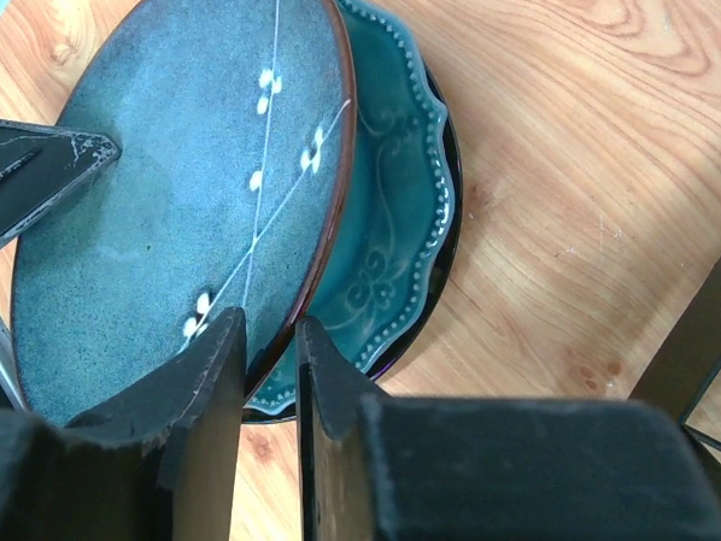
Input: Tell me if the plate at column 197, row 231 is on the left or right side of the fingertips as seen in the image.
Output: Left
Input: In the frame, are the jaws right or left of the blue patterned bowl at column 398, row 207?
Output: Left
